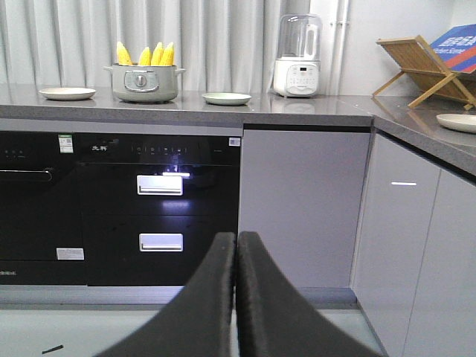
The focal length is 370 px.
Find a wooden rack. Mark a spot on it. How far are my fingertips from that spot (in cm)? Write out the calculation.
Where the fingertips would meet: at (242, 260), depth ≈ 12.0 cm
Wooden rack: at (417, 59), depth ≈ 155.1 cm
Ahead = object depth − fingertip depth = 155.1 − 12.0 = 143.1 cm
Right of the fingertips ≈ 73.0 cm
Down from the fingertips ≈ -48.5 cm
Straight-line distance = √(ahead² + right² + down²) = √(143.1² + 73.0² + (-48.5)²) = 167.8 cm
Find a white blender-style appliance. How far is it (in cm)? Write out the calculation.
Pixel: (298, 62)
Edge pixels: (295, 96), (299, 14)
Size in pixels = √((299 − 295)² + (96 − 14)²) = 82 px
Actual size ≈ 36.5 cm
Depth = focal length × actual size ÷ size in pixels = 370 × 36.5 ÷ 82 = 164.7 cm
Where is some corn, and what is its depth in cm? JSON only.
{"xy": [167, 57], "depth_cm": 143.2}
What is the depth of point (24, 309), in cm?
150.8
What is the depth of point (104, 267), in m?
1.432
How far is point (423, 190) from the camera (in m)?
0.982
